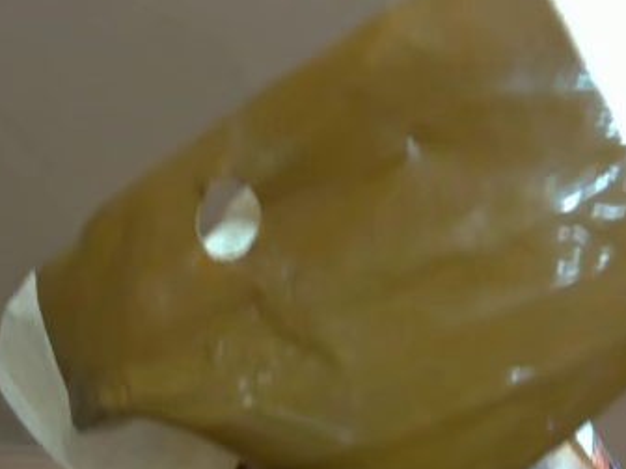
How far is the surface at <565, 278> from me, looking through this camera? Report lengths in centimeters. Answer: 6.5
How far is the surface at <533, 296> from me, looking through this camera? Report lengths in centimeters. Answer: 6.5
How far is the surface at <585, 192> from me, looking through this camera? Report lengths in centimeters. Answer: 6.6
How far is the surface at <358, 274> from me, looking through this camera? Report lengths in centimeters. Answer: 6.5
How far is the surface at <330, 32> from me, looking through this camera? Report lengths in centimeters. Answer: 34.6
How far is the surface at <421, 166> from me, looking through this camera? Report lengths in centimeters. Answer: 6.7
